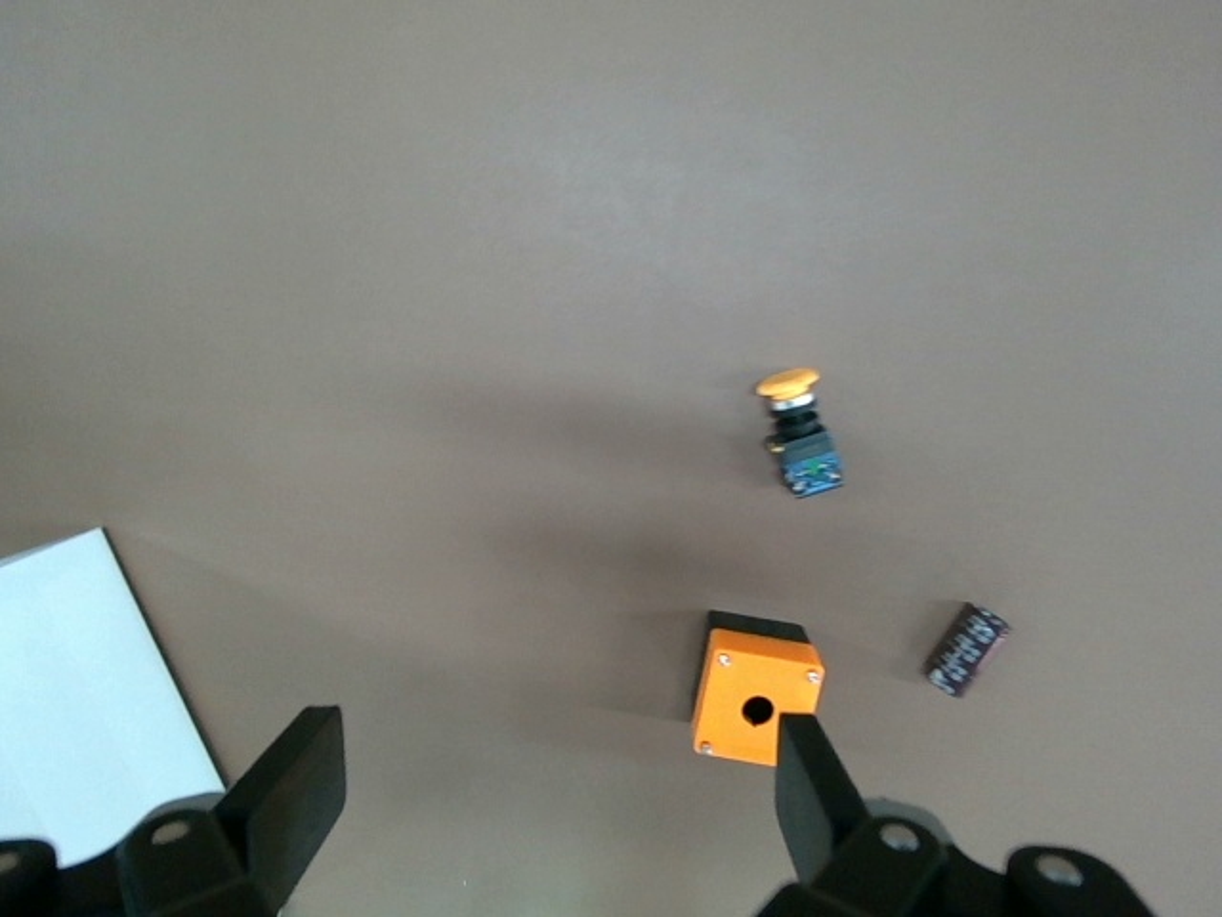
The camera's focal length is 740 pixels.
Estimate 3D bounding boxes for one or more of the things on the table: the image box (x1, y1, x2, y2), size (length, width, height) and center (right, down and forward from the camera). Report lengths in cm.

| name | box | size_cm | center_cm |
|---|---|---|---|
| black cylindrical capacitor | [924, 604, 1010, 697] | [6.2, 2.6, 2.9] | [24.8, 13.2, 51.8] |

